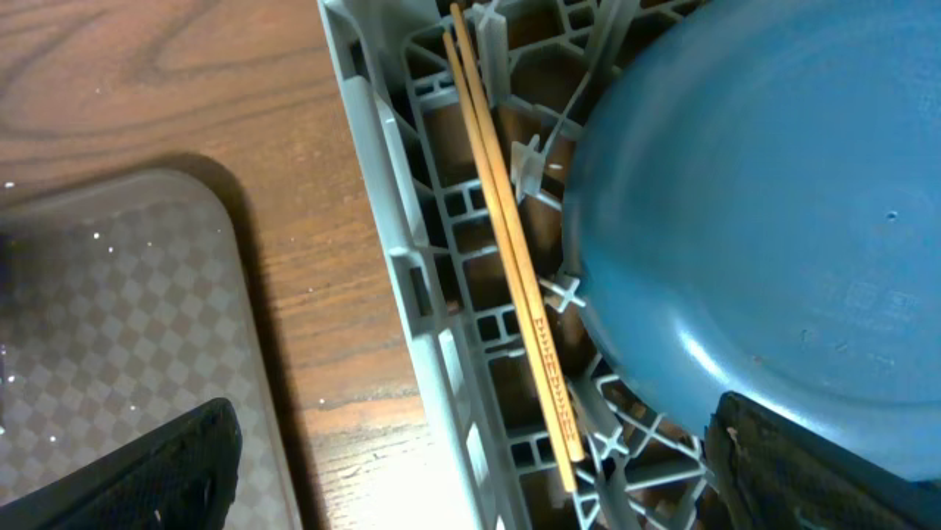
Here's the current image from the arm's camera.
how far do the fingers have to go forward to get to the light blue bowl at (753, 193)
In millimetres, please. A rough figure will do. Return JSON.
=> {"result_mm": 80}
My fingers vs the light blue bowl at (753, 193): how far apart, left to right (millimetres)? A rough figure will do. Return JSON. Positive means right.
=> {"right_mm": 94}
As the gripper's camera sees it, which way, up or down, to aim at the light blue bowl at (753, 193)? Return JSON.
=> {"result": "up"}
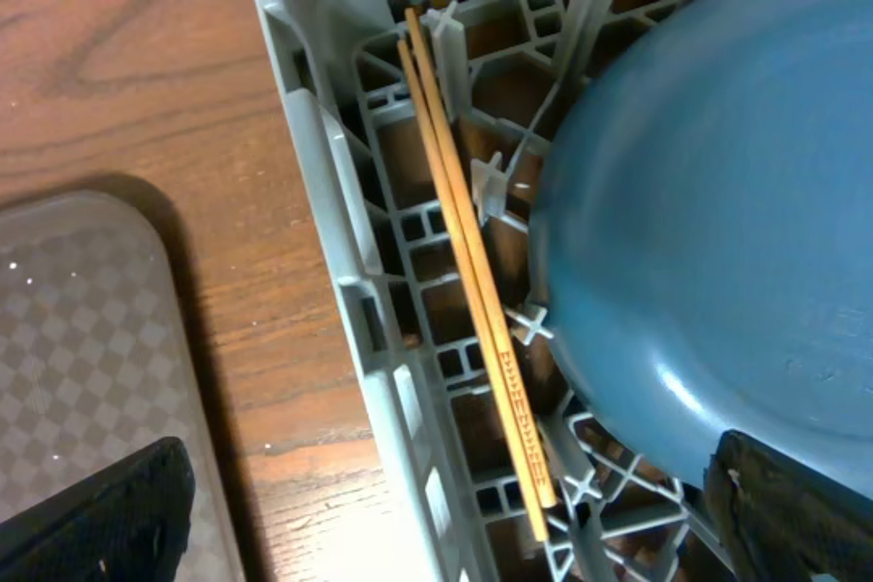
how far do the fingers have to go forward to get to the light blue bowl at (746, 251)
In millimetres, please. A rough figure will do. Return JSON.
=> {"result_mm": 77}
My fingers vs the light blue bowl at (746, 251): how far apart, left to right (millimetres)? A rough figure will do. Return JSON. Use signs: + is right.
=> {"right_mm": 92}
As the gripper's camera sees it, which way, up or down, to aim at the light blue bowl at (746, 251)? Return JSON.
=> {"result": "up"}
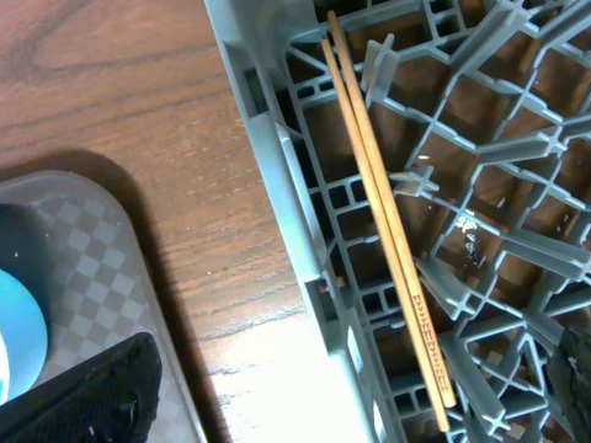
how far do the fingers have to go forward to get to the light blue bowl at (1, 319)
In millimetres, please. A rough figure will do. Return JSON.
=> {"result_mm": 101}
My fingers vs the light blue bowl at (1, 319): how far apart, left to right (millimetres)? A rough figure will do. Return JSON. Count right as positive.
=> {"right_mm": -191}
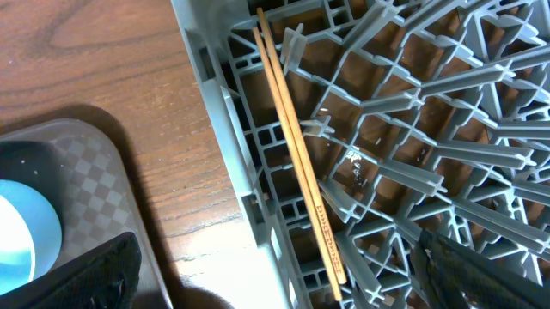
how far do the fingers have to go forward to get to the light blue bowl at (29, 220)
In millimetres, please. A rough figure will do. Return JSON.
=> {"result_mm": 103}
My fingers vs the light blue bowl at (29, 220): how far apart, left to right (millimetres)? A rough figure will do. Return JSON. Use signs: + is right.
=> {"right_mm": -193}
